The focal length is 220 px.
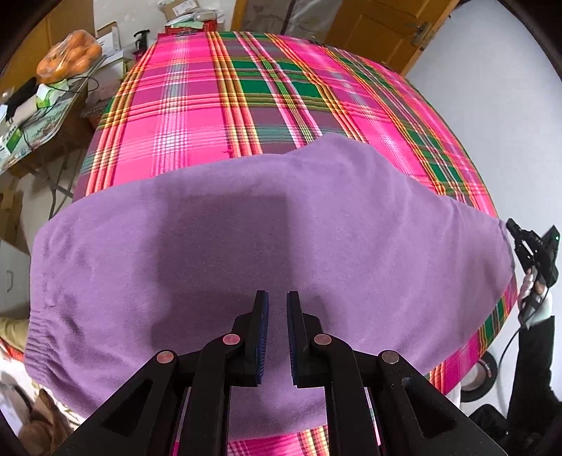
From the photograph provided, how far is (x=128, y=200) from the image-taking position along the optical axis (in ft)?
0.424

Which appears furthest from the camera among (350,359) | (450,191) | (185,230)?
(450,191)

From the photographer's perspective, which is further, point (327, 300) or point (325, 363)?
point (327, 300)

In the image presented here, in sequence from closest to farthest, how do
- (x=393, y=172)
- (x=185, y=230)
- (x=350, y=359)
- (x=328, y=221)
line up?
(x=350, y=359)
(x=185, y=230)
(x=328, y=221)
(x=393, y=172)

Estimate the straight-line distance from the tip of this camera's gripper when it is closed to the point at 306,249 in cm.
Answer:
4.2

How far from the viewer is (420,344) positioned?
15.4cm

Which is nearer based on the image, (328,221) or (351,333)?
(351,333)

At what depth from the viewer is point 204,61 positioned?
9.50 inches

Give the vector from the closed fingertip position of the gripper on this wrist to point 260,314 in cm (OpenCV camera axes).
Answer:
(-0.9, -0.2, -3.6)

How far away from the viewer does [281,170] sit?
6.65 inches

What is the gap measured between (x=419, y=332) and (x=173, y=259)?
0.703 feet

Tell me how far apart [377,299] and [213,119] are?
23.2 cm

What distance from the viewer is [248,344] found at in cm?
7.5

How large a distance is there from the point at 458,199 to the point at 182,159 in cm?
39.6

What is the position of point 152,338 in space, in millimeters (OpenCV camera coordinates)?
(-80, 62, 111)

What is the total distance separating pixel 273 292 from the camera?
14.0 centimetres

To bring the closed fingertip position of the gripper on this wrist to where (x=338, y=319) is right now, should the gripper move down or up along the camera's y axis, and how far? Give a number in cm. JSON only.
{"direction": "down", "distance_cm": 2.1}

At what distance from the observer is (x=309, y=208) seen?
0.166 m

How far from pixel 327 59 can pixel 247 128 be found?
345 mm

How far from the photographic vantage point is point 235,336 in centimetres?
7.8

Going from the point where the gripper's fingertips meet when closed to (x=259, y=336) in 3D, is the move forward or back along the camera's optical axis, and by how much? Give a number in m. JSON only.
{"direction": "back", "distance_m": 0.050}

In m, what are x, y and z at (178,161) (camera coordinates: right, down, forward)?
(-0.089, -0.071, 0.168)

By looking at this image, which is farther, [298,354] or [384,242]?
[384,242]

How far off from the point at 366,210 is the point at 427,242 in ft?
0.284

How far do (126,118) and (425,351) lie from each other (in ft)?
1.315

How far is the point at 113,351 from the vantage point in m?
0.098

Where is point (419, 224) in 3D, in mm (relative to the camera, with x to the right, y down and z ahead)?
(148, -18, 195)
